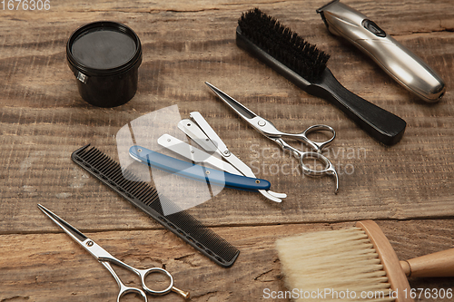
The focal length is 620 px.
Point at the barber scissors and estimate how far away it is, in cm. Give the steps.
Position in the image: (114, 260)
Edge pixels: (38, 206), (187, 297)
Size in the image = √((187 − 38)² + (297 − 206)²) = 175 px
Real size ≈ 14.8 cm
Distance = focal length × real size ÷ size in the image = 620 × 14.8 ÷ 175 = 52.4 cm
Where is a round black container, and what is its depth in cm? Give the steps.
Position in the image: (104, 63)
Edge pixels: (97, 22), (113, 106)
Size in the image = √((113 − 97)² + (106 − 22)²) = 86 px
Real size ≈ 8.2 cm
Distance = focal length × real size ÷ size in the image = 620 × 8.2 ÷ 86 = 59.1 cm
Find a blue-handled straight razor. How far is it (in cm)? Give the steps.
Position in the image: (196, 170)
Edge pixels: (129, 153), (269, 188)
Size in the image = √((269 − 129)² + (188 − 153)²) = 144 px
Real size ≈ 13.3 cm
Distance = focal length × real size ÷ size in the image = 620 × 13.3 ÷ 144 = 57.3 cm
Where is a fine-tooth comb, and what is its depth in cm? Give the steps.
Position in the image: (156, 204)
Edge pixels: (76, 150), (234, 260)
Size in the image = √((234 − 76)² + (260 − 150)²) = 193 px
Real size ≈ 17.2 cm
Distance = focal length × real size ÷ size in the image = 620 × 17.2 ÷ 193 = 55.3 cm
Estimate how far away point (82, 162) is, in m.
0.58
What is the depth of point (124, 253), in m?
0.53
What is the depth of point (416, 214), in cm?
56.0
